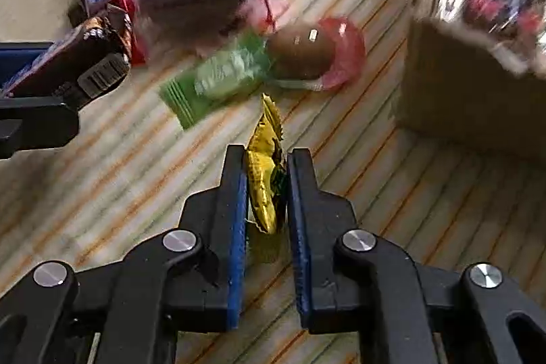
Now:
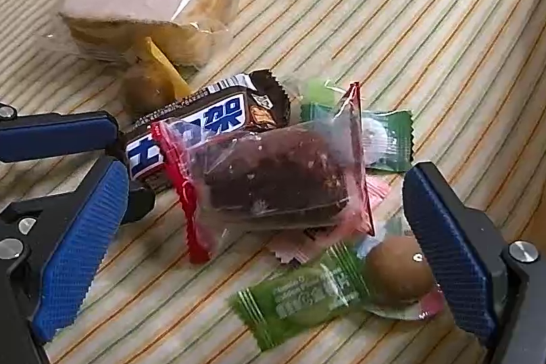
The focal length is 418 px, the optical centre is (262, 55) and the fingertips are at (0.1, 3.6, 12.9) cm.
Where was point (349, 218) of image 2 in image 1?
[256, 21]
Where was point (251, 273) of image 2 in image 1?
[178, 69]
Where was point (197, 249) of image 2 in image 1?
[136, 54]
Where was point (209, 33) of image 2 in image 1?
out of view
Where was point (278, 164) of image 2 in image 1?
out of view
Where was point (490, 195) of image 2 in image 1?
[377, 5]
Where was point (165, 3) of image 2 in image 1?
out of view
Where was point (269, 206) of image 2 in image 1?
out of view
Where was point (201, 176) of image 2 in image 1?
out of view
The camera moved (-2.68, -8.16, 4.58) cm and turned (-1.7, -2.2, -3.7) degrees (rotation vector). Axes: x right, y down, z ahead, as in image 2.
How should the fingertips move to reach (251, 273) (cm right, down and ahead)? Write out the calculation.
In image 1: (178, 69)
Lens distortion: too large to triangulate
Depth ≈ 14.0 cm
Right of the camera ≈ -0.4 cm
Down from the camera ≈ 8.1 cm
Offset = (right, down, depth) - fingertips = (-0.4, 8.1, 14.0) - (0.1, 3.6, 12.9) = (-0.5, 4.5, 1.1) cm
Would the fingertips close on that exact spot? no
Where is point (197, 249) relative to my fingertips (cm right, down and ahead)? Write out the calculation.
In image 1: (136, 54)
Lens distortion: too large to triangulate
Depth ≈ 14.1 cm
Right of the camera ≈ -2.4 cm
Down from the camera ≈ 7.2 cm
Offset = (right, down, depth) - fingertips = (-2.4, 7.2, 14.1) - (0.1, 3.6, 12.9) = (-2.5, 3.6, 1.2) cm
Would the fingertips close on that exact spot? no
